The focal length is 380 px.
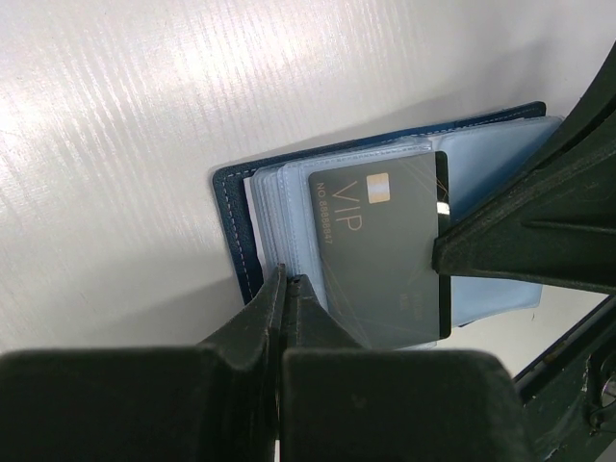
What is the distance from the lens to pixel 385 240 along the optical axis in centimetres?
15.1

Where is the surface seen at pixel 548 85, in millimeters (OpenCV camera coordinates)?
(140, -88, 219)

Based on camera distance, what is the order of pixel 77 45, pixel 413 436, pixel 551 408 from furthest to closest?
1. pixel 551 408
2. pixel 77 45
3. pixel 413 436

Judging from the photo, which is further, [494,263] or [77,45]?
[494,263]

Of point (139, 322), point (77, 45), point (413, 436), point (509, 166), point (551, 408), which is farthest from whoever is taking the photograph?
point (551, 408)

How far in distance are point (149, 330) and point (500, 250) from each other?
0.136m

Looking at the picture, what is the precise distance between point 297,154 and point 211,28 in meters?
0.053

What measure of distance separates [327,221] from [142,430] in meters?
0.121

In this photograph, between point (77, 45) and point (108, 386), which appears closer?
point (108, 386)

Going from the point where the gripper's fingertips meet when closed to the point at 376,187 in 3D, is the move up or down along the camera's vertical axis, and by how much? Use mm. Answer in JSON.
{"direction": "up", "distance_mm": 37}

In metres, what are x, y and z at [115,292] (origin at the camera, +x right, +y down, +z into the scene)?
(-0.068, 0.020, 0.130)

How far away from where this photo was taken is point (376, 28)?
6.26 inches

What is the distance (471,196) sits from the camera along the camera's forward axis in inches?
6.28

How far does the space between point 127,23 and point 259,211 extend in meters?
0.074

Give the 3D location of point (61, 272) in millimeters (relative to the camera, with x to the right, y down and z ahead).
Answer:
(-81, 12, 121)

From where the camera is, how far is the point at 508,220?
141 mm

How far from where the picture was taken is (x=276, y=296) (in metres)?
0.110

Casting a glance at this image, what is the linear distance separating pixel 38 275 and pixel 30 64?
0.064 metres

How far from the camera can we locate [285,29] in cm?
14.1

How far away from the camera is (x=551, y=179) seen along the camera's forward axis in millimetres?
133

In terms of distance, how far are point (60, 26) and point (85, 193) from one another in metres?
0.049

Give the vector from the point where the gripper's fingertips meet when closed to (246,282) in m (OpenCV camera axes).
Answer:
(-0.019, 0.000, 0.002)

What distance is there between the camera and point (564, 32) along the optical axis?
0.217m

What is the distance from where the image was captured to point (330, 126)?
6.18 inches

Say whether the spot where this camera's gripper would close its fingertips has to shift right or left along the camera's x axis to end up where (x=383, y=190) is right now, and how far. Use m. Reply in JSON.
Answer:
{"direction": "right", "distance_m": 0.034}

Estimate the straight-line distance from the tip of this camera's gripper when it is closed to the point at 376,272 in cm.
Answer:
3.4

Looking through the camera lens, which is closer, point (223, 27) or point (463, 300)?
point (223, 27)
